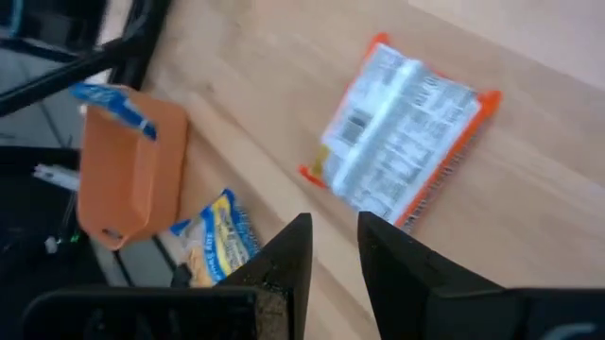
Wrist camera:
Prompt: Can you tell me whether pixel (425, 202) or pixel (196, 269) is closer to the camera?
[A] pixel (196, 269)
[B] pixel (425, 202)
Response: B

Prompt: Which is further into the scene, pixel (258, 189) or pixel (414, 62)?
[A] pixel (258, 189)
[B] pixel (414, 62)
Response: A

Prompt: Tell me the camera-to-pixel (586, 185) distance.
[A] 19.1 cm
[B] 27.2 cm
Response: A

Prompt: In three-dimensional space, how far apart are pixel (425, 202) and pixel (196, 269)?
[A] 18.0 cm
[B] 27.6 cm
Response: B

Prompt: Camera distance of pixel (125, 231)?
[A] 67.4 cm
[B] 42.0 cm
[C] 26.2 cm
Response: B

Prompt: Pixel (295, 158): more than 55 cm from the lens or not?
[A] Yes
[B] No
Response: B

